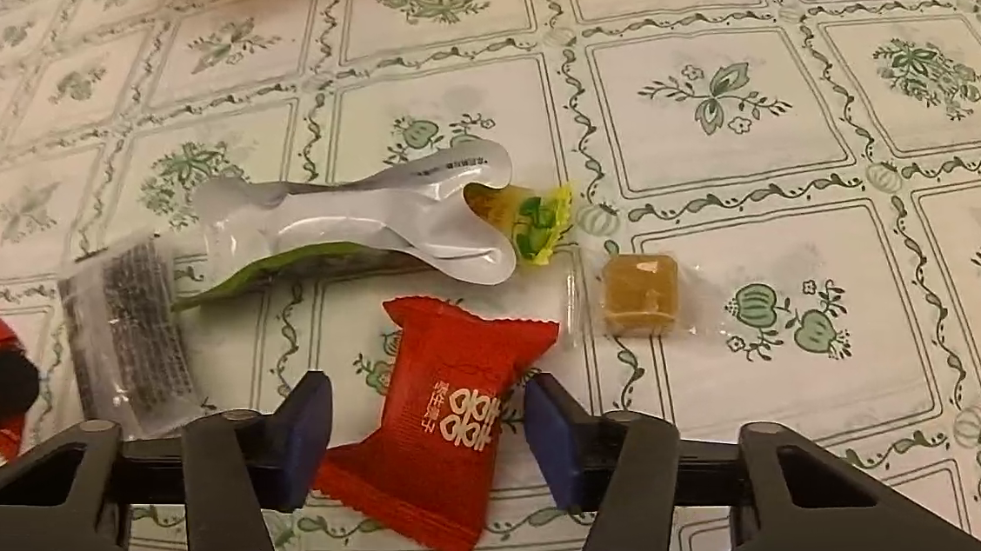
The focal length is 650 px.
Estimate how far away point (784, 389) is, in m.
0.155
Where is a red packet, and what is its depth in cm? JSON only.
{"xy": [420, 475], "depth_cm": 15.3}
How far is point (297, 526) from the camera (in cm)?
16.7
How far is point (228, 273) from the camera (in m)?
0.204
